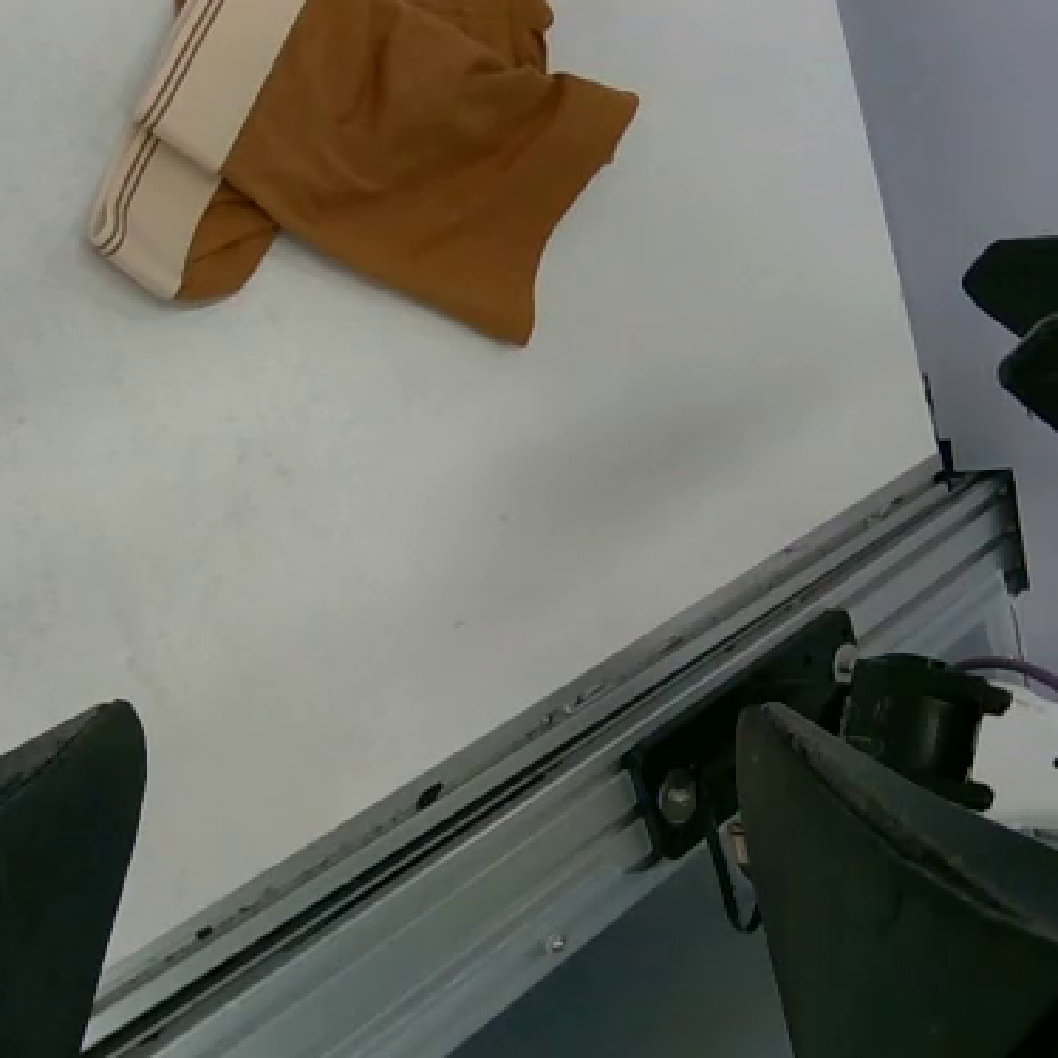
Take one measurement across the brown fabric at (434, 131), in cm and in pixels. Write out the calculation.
Actual span ≈ 11.7 cm
Opposite edges: (364, 273), (479, 43)
Span in pixels = √((479 - 364)² + (273 - 43)²) = 257 px
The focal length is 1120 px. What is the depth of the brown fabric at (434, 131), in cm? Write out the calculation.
Distance from the camera = focal length × actual span / span in pixels = 1120 × 11.7 / 257 = 51.0 cm
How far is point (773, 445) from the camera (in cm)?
66.4
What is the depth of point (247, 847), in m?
0.466
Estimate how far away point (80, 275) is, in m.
0.421
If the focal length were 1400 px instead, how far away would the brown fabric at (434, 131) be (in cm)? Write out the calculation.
Distance from the camera = focal length × actual span / span in pixels = 1400 × 11.7 / 257 = 63.7 cm
